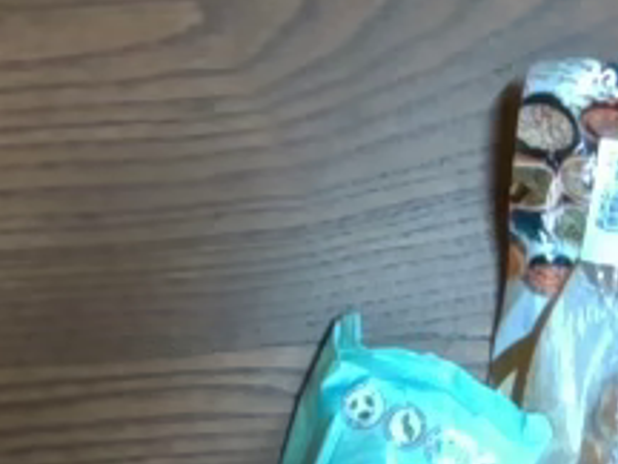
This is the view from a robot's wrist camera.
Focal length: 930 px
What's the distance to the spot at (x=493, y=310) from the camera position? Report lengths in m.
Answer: 0.321 m
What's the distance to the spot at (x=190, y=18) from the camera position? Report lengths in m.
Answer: 0.330 m
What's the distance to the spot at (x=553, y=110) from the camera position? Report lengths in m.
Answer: 0.304 m
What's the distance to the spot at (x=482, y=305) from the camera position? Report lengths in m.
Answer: 0.321 m
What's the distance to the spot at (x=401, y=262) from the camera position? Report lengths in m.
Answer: 0.322 m
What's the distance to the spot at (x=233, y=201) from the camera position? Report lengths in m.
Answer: 0.323 m
